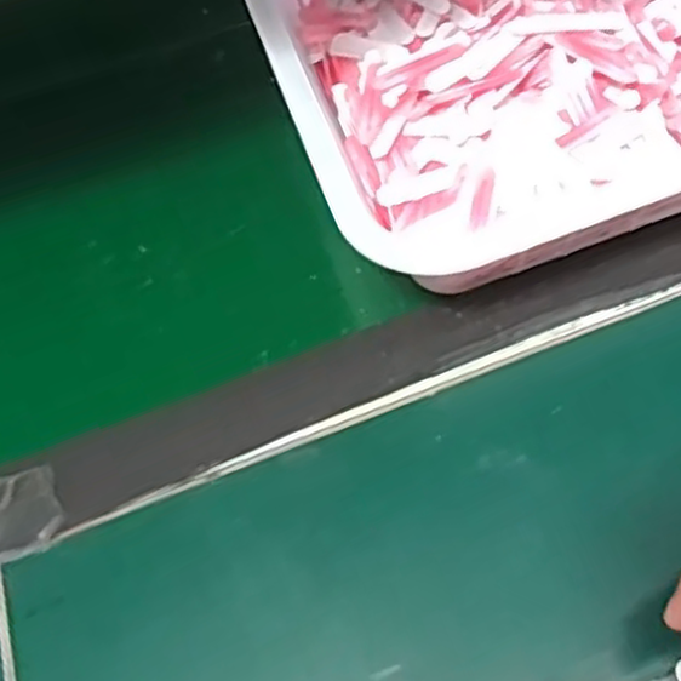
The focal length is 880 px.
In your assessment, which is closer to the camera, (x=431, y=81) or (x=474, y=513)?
(x=474, y=513)

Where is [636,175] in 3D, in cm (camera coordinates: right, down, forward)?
(14.1, -7.9, 39.7)

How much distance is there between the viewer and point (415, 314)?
0.438m

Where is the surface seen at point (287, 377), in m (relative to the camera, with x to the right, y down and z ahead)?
(-0.023, 0.016, 0.434)

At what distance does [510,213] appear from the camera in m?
0.402

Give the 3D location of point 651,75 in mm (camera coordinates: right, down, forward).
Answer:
(155, -133, 410)

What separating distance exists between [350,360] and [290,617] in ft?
0.391

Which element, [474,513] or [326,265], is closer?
[474,513]

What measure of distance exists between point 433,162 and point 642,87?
0.112 meters

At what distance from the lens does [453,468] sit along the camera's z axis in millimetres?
392

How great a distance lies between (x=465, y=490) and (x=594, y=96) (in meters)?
0.200

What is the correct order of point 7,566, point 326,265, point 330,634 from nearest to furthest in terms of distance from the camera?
point 330,634
point 7,566
point 326,265

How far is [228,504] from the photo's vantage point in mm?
398

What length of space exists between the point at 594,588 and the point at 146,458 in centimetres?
20.7

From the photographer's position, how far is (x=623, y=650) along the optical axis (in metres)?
0.351

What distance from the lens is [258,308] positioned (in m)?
0.458

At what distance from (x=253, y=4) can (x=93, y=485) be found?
242mm

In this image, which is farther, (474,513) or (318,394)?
(318,394)

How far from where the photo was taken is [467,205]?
40.9 cm

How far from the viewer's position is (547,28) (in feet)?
1.411

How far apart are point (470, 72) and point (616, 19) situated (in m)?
0.085

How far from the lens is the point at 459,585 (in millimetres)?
371

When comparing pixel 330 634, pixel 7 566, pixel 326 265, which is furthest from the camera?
pixel 326 265
